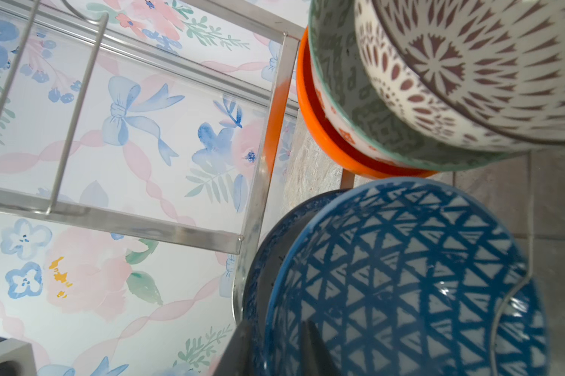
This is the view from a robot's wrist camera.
Relative position in the image: is the white dark-lattice bowl located at (499, 56) right or left of the green-white geometric bowl located at (340, 83)?
[a] right
[b] left
a
Considering only up and down in the image, which one takes the gripper toward the green-white geometric bowl located at (340, 83)?
[a] down
[b] up
b
With a forward move of 3 cm, do the fingertips end up beyond where they'd be level with the green-white geometric bowl located at (340, 83)?
[a] No
[b] Yes
a
